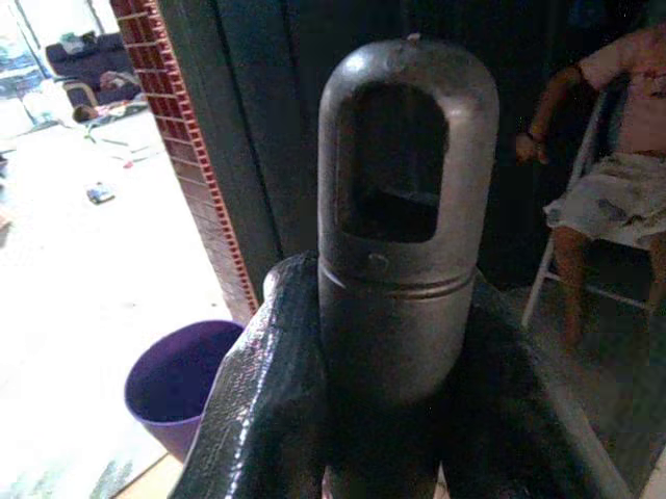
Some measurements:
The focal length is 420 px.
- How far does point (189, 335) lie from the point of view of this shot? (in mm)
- Close to 956 mm.
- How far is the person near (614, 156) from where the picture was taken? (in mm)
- Roughly 1082 mm from the viewpoint.
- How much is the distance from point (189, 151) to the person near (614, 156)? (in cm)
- approx 104.2 cm
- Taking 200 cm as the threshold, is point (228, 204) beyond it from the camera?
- No.
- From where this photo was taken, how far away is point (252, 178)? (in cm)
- 97.3 cm from the camera.
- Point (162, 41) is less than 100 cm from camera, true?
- Yes.
